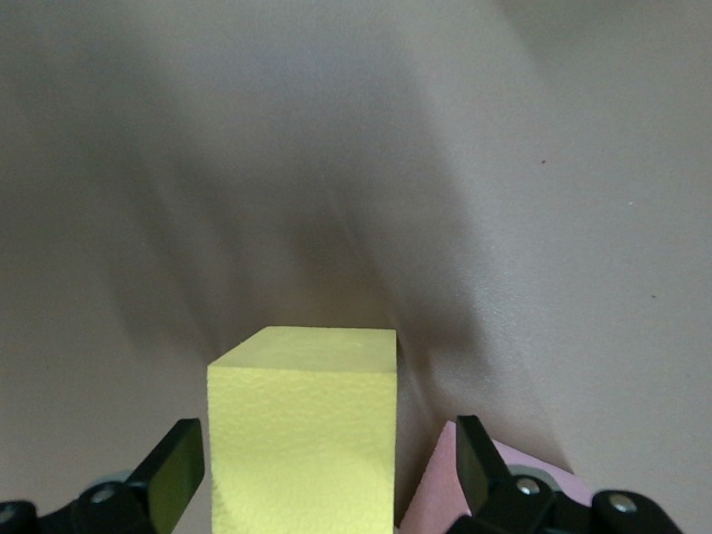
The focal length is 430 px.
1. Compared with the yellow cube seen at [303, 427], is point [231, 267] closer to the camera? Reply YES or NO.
NO
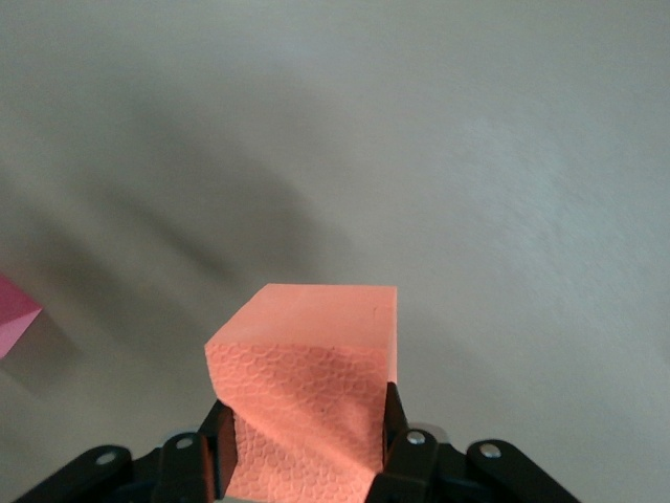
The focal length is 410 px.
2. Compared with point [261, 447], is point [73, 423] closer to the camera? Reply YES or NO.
NO
